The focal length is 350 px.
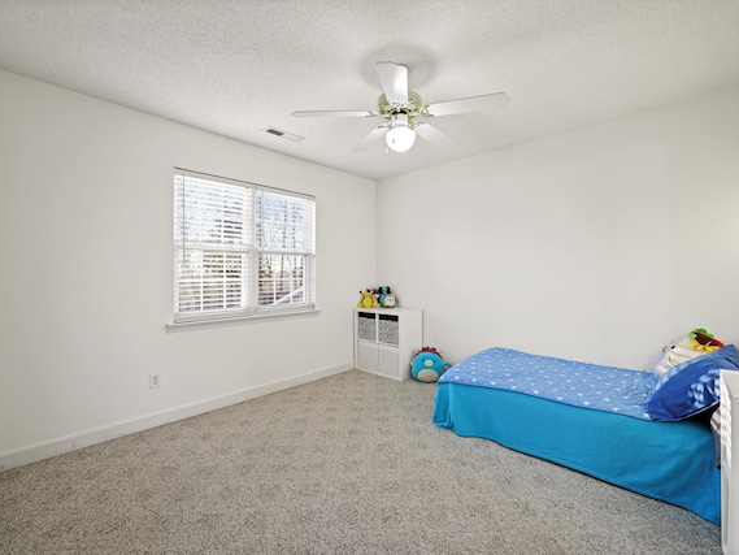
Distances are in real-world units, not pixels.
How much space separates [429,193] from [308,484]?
3.34 metres

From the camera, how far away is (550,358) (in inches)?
125

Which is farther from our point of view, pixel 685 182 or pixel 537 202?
pixel 537 202

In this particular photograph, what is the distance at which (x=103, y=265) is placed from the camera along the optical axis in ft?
8.99

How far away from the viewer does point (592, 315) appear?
3015mm

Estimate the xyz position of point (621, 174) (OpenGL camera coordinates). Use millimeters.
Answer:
(2160, 878, -2855)

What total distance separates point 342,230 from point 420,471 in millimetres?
2976

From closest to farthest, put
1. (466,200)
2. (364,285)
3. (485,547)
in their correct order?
(485,547)
(466,200)
(364,285)

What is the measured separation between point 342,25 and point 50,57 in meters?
1.84

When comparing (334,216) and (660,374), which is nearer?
(660,374)

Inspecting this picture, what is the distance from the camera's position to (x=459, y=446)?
2.47 m

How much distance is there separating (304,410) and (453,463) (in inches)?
58.5

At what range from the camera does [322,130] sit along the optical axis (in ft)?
10.5

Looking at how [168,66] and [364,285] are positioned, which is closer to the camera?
[168,66]

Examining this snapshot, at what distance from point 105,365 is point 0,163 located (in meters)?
1.49

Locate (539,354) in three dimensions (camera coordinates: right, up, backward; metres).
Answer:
(1.69, -0.76, -3.35)

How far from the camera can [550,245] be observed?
329 centimetres

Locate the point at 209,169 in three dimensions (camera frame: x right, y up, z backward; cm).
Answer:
(-146, 99, -330)

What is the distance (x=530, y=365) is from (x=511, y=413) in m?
0.67

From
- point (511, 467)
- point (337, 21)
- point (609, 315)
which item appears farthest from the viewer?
point (609, 315)

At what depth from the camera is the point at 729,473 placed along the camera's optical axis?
1309 mm

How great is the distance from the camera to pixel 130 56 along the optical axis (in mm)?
2187

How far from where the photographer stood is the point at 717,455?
63.7 inches
